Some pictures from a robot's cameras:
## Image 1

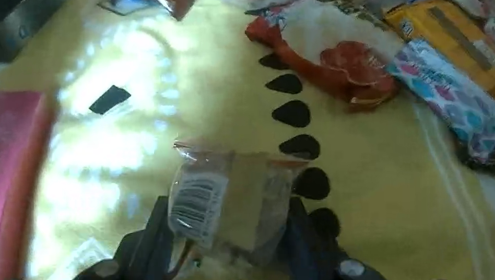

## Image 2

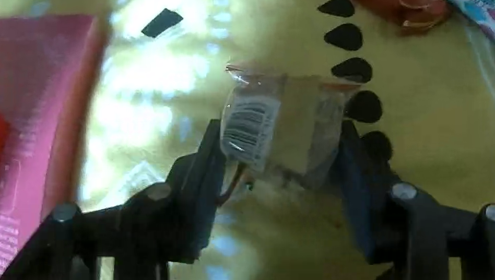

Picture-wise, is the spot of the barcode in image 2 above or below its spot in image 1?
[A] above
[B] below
[A]
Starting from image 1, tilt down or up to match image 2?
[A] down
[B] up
[A]
